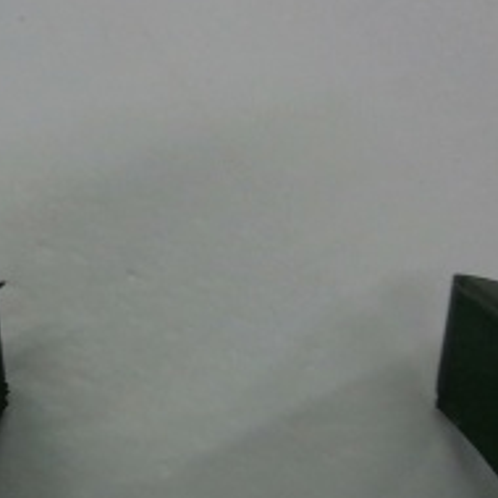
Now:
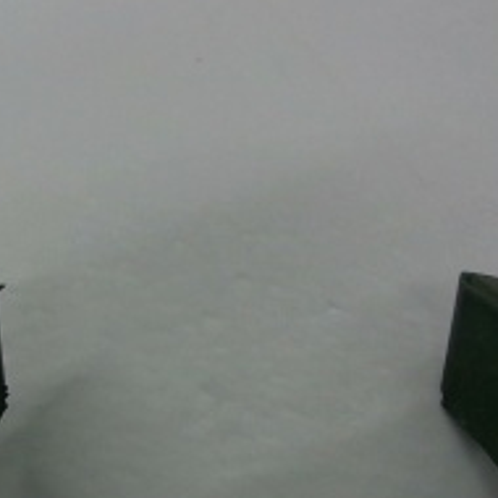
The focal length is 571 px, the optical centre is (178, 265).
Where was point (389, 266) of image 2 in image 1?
[191, 233]
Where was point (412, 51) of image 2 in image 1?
[235, 23]
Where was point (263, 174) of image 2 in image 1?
[77, 139]
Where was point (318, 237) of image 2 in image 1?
[125, 204]
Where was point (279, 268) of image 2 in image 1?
[83, 235]
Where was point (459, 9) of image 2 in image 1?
out of view
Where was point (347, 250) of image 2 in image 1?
[152, 218]
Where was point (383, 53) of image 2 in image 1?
[208, 23]
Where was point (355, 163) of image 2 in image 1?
[169, 132]
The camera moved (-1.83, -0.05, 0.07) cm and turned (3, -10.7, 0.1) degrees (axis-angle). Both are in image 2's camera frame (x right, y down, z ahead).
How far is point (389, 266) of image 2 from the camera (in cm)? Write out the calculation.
In image 1: (191, 233)
Lens distortion: small
Without the rotation = (191, 233) rotated by (-3, 10.7, -0.1) degrees = (299, 263)
Shift in x = 299 - 389 = -90 px
Pixels from centre = 299 - 178 = 121 px
Depth = (focal length * move right - pixels from centre * move ahead) / shift = (571 * (-1.83) - 121 * 0.07) / (-90) = (-1044.93 - 8.47) / (-90) = -1053.4 / (-90) = 11.7 cm
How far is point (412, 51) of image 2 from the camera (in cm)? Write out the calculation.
In image 1: (235, 23)
Lens distortion: small
Without the rotation = (235, 23) rotated by (-3, 10.7, -0.1) degrees = (343, 49)
Shift in x = 343 - 412 = -69 px
Pixels from centre = 343 - 178 = 165 px
Depth = (focal length * move right - pixels from centre * move ahead) / shift = (571 * (-1.83) - 165 * 0.07) / (-69) = (-1044.93 - 11.55) / (-69) = -1056.48 / (-69) = 15.3 cm
